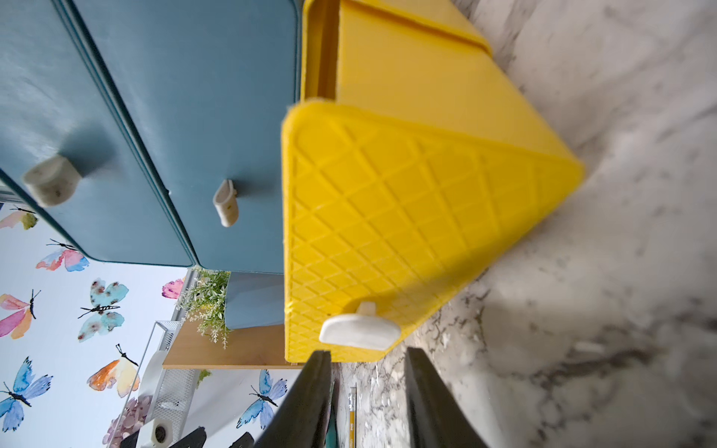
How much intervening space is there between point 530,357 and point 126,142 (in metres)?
0.178

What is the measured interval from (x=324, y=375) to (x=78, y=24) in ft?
0.456

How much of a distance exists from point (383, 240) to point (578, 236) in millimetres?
48

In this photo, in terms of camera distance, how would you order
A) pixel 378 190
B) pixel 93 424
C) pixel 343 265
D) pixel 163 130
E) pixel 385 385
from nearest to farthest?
1. pixel 378 190
2. pixel 343 265
3. pixel 163 130
4. pixel 385 385
5. pixel 93 424

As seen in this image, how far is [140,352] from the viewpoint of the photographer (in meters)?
0.701

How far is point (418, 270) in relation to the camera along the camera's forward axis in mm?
85

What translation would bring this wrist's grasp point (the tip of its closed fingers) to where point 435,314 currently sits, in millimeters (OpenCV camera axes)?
(36, -9, 27)

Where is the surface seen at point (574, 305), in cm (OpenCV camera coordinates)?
(5.3, 1.9, 6.2)

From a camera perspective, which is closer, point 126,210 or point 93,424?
point 126,210

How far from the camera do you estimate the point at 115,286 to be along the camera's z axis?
2.520ft

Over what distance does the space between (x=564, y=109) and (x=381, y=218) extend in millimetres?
57

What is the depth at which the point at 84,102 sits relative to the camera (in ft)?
0.333

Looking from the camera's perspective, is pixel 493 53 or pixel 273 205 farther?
pixel 273 205

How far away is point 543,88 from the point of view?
0.075 metres

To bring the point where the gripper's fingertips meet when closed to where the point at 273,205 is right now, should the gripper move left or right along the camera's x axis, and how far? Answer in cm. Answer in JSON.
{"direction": "left", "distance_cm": 5.4}

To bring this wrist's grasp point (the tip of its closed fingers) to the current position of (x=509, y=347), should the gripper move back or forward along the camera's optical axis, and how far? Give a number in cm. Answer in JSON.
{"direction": "back", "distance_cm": 1.7}

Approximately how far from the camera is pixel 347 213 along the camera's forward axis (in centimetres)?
6.2

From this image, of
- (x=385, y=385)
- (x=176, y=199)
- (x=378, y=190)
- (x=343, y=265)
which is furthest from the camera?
(x=385, y=385)

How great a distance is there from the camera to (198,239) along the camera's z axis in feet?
0.586

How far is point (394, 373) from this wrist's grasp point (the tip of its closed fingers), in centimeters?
8.7

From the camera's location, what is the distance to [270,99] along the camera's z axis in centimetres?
10.6

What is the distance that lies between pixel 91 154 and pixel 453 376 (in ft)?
0.626

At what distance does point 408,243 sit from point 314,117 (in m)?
0.043

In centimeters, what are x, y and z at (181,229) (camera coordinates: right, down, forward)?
(-12.0, 0.4, 16.8)

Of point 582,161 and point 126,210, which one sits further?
point 126,210

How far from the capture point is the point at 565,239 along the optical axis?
6.5 cm

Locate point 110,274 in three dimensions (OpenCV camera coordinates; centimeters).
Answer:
(-77.8, 15.0, 77.9)
